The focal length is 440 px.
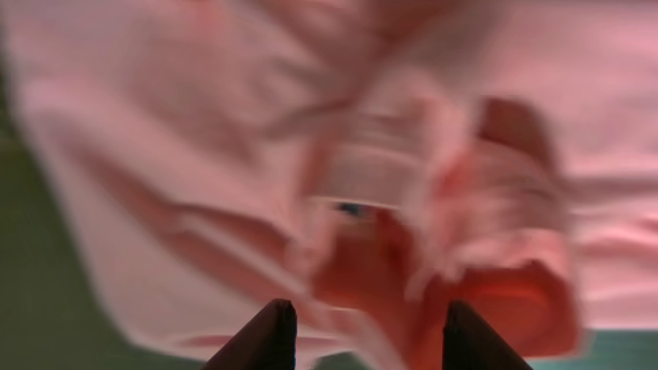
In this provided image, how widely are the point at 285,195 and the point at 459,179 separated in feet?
0.234

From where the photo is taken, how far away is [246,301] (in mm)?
213

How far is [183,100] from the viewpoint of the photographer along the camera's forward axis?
0.626ft

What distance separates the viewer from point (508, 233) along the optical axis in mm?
149

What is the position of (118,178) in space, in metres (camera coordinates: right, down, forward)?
(-0.096, -0.003, 0.210)

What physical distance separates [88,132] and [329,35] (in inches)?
4.63

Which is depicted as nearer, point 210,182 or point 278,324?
point 278,324

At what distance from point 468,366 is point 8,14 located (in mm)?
226

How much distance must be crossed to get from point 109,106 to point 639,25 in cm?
21.2

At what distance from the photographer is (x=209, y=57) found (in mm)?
182

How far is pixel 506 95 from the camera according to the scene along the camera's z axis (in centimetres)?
15.8

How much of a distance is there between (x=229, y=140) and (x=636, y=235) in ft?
0.555

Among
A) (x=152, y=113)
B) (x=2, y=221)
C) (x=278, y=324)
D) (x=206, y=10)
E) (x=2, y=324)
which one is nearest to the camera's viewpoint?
(x=278, y=324)

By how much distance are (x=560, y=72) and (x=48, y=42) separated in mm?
210

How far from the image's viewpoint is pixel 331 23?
0.169 metres

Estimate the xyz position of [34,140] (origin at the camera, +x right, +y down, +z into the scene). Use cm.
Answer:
(-13.6, -2.1, 21.3)

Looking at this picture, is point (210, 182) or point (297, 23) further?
point (210, 182)

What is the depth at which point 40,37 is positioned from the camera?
0.195 metres

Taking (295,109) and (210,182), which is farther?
(210,182)

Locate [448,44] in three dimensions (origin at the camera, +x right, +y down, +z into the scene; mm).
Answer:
(44, -51, 156)

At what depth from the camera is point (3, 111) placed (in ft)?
0.757

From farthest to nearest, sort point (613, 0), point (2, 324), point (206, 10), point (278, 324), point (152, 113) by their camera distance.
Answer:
1. point (2, 324)
2. point (152, 113)
3. point (206, 10)
4. point (613, 0)
5. point (278, 324)

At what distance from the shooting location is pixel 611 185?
15.9cm
